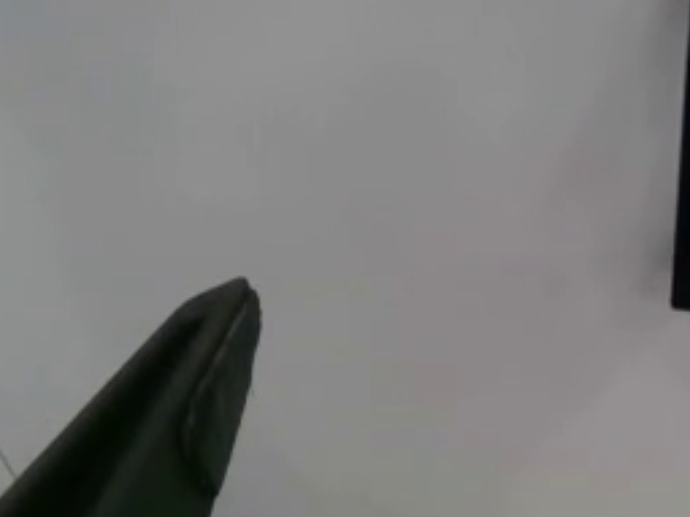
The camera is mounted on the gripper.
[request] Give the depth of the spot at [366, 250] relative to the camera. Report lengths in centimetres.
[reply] approximately 32.1 centimetres
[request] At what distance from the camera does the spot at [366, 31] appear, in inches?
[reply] approximately 10.9 inches
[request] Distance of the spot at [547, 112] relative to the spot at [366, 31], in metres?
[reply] approximately 0.060 metres
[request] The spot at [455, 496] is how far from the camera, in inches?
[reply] approximately 14.7 inches
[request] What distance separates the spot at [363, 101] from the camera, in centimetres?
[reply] approximately 28.9 centimetres
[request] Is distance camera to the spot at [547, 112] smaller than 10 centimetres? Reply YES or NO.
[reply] NO
